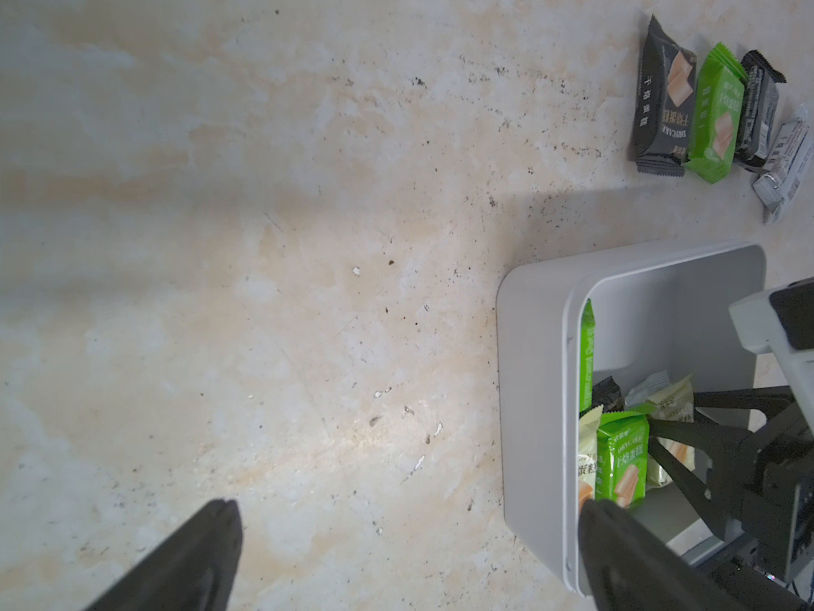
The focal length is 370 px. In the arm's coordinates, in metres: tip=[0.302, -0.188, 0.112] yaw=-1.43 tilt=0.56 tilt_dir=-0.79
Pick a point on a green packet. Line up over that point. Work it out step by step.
Green packet: pixel (723, 76)
Where the gripper would land: (302, 373)
Gap right in the picture: about 0.306 m
Gap up in the picture: about 0.170 m
Picture right, in the arm's axes = (cos(yaw), sin(yaw)) = (cos(-1.43), sin(-1.43)) = (0.140, -0.990)
Picture up, in the arm's axes = (-sin(yaw), cos(yaw)) = (0.990, 0.140)
Move = gap right * picture right + gap up * picture up = 0.306 * (0.140, -0.990) + 0.170 * (0.990, 0.140) = (0.211, -0.279) m
Target = tip + move = (0.302, -0.188) + (0.211, -0.279) = (0.513, -0.467) m
Distance to move = sqrt(0.211^2 + (-0.279)^2) = 0.350 m
Lined up already (within 0.02 m)? 0.350 >= 0.02, so no
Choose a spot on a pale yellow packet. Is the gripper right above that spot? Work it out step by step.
Pale yellow packet: pixel (589, 423)
Where the gripper would land: (302, 373)
Gap right in the picture: about 0.170 m
Gap up in the picture: about -0.047 m
Picture right, in the arm's axes = (cos(yaw), sin(yaw)) = (cos(-1.43), sin(-1.43)) = (0.140, -0.990)
Picture up, in the arm's axes = (-sin(yaw), cos(yaw)) = (0.990, 0.140)
Move = gap right * picture right + gap up * picture up = 0.170 * (0.140, -0.990) + (-0.047) * (0.990, 0.140) = (-0.023, -0.175) m
Target = tip + move = (0.302, -0.188) + (-0.023, -0.175) = (0.279, -0.363) m
Distance to move = sqrt((-0.023)^2 + (-0.175)^2) = 0.177 m
Lined up (within 0.02 m)? 0.177 >= 0.02, so no
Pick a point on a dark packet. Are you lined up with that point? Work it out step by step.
Dark packet: pixel (763, 76)
Where the gripper would land: (302, 373)
Gap right in the picture: about 0.368 m
Gap up in the picture: about 0.180 m
Picture right, in the arm's axes = (cos(yaw), sin(yaw)) = (cos(-1.43), sin(-1.43)) = (0.140, -0.990)
Picture up, in the arm's axes = (-sin(yaw), cos(yaw)) = (0.990, 0.140)
Move = gap right * picture right + gap up * picture up = 0.368 * (0.140, -0.990) + 0.180 * (0.990, 0.140) = (0.230, -0.339) m
Target = tip + move = (0.302, -0.188) + (0.230, -0.339) = (0.532, -0.527) m
Distance to move = sqrt(0.230^2 + (-0.339)^2) = 0.410 m
Lined up (within 0.02 m)? 0.410 >= 0.02, so no
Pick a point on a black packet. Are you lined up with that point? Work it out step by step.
Black packet: pixel (665, 106)
Where the gripper would land: (302, 373)
Gap right in the picture: about 0.241 m
Gap up in the picture: about 0.143 m
Picture right, in the arm's axes = (cos(yaw), sin(yaw)) = (cos(-1.43), sin(-1.43)) = (0.140, -0.990)
Picture up, in the arm's axes = (-sin(yaw), cos(yaw)) = (0.990, 0.140)
Move = gap right * picture right + gap up * picture up = 0.241 * (0.140, -0.990) + 0.143 * (0.990, 0.140) = (0.175, -0.219) m
Target = tip + move = (0.302, -0.188) + (0.175, -0.219) = (0.477, -0.407) m
Distance to move = sqrt(0.175^2 + (-0.219)^2) = 0.280 m
Lined up (within 0.02 m)? 0.280 >= 0.02, so no
